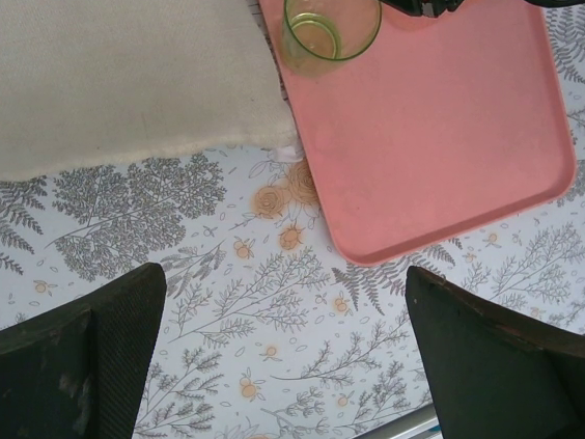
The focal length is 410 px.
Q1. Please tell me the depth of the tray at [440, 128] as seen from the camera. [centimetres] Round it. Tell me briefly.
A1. The tray at [440, 128] sits 40 cm from the camera.

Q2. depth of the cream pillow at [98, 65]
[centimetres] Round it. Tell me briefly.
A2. The camera is separated from the cream pillow at [98, 65] by 23 cm.

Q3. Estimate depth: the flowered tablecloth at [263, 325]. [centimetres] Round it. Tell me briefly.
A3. From the lens, the flowered tablecloth at [263, 325] is about 38 cm away.

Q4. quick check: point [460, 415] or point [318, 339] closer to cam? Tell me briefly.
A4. Point [460, 415] and point [318, 339] differ in depth, and the closer of them is point [460, 415].

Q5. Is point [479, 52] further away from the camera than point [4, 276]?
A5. Yes.

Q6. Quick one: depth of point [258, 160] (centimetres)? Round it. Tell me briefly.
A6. The z-distance from the camera to point [258, 160] is 37 cm.

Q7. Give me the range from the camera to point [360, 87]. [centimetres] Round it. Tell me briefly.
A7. In camera coordinates, point [360, 87] has a depth of 38 cm.

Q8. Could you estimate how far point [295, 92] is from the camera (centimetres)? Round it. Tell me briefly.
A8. Measured from the camera, point [295, 92] is 37 cm away.

